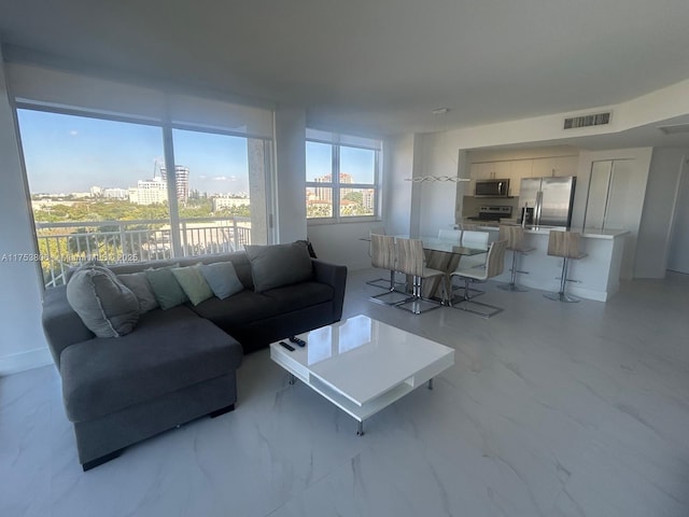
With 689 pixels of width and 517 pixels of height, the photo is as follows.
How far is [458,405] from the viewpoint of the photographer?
217cm

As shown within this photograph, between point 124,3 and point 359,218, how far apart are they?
4.53m

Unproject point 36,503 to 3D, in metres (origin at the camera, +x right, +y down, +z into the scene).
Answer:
(-1.36, 1.08, 1.46)

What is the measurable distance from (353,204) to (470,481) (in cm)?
500

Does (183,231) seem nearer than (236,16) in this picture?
No

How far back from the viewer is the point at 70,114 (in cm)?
304

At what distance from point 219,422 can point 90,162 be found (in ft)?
9.76

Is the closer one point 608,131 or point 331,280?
point 331,280

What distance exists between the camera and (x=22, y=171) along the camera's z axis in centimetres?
263

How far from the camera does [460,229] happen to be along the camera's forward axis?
4992mm

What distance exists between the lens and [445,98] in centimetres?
395

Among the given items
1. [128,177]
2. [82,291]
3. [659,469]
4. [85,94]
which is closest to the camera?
[659,469]

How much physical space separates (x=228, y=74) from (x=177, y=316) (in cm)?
237

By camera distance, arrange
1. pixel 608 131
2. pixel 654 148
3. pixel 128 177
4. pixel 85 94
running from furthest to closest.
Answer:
pixel 654 148
pixel 608 131
pixel 128 177
pixel 85 94

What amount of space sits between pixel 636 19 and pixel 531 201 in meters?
4.60

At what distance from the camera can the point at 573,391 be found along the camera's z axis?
2342 millimetres

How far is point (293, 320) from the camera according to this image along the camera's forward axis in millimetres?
3094

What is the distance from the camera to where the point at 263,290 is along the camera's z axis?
319 cm

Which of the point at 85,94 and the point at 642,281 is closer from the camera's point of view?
the point at 85,94

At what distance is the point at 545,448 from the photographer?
1805 millimetres

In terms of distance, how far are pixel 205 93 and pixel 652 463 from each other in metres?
4.73

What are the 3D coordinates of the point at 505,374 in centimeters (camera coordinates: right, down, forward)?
(125, 90, 257)

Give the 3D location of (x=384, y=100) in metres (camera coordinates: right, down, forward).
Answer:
(0.50, -1.95, 4.09)
